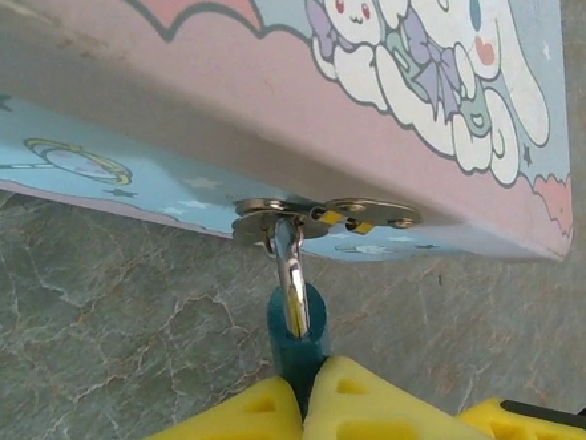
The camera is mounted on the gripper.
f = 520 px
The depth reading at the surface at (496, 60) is 108 millimeters.
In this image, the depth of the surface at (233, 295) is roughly 177 millimeters.
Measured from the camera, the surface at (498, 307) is 340 millimeters away.
